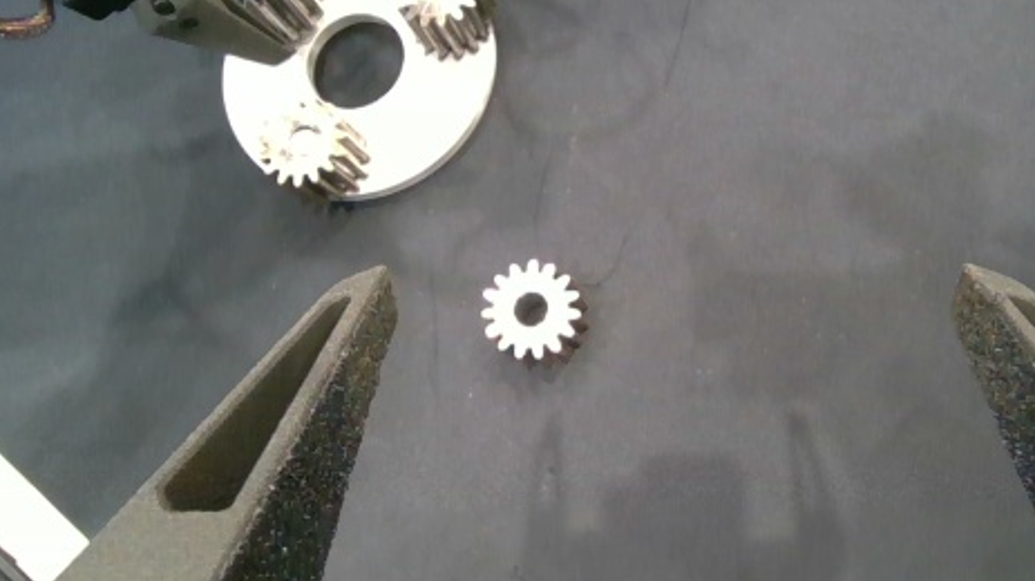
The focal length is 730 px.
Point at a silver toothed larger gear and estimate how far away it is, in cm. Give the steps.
Pixel: (535, 309)
Edges: (529, 361), (538, 263)
Size in pixels = sqrt((538 - 529)**2 + (361 - 263)**2) = 98 px
Real size ~ 4.1 cm
Distance = focal length * real size / size in pixels = 730 * 4.1 / 98 = 30.5 cm
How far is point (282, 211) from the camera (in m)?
0.35
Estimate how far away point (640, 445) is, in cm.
31.3
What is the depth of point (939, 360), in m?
0.30
